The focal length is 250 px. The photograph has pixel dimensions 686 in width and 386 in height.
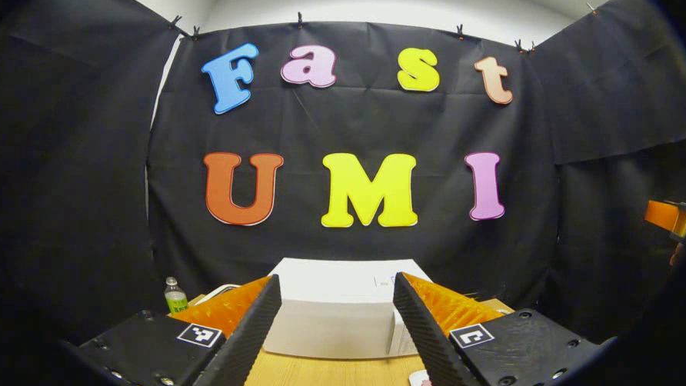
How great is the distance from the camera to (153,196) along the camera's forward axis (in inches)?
30.36

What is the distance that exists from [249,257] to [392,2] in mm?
1416

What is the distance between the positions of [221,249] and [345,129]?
0.656 meters

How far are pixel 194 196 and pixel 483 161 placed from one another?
108.5 cm

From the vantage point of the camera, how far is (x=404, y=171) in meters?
0.825

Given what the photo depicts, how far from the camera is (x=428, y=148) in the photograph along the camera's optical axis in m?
0.828

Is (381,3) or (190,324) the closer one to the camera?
(190,324)

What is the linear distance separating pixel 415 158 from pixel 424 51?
0.533 m

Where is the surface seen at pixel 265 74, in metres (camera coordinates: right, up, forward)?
(-0.295, 0.501, 0.792)

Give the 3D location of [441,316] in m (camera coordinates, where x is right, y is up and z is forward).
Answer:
(0.043, -0.064, 0.092)

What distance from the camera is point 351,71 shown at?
2.653ft

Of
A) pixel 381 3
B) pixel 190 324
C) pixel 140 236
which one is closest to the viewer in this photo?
pixel 190 324

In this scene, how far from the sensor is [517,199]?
0.817 m

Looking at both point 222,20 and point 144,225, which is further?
point 222,20

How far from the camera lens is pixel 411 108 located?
820mm

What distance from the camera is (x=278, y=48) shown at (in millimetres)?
792

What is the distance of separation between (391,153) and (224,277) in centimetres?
79.5

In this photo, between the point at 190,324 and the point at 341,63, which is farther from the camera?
the point at 341,63

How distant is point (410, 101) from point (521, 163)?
0.563 m

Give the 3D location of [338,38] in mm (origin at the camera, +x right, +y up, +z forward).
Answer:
(-17, 700, 801)

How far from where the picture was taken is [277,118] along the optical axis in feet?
2.636

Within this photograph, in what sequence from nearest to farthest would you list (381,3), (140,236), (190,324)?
1. (190,324)
2. (140,236)
3. (381,3)

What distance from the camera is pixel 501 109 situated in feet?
2.758
